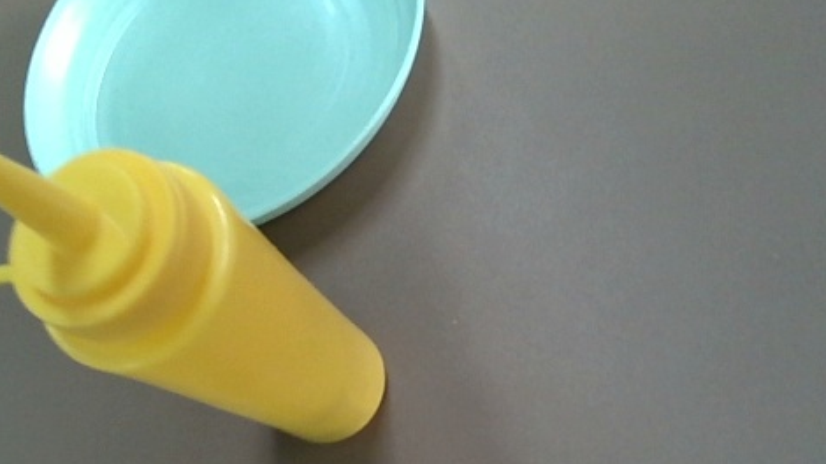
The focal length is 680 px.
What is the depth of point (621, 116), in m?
0.267
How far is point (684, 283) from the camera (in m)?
0.242
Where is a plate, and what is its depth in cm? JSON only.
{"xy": [234, 44], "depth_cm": 32.7}
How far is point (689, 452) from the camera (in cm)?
22.6
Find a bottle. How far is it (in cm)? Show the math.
Position in the image: (137, 264)
Opposite edges: (97, 368), (139, 155)
Apparent size = sqrt((139 - 97)**2 + (368 - 155)**2) = 217 px
Actual size ~ 4.3 cm
Depth = focal length * actual size / apparent size = 680 * 4.3 / 217 = 13.5 cm
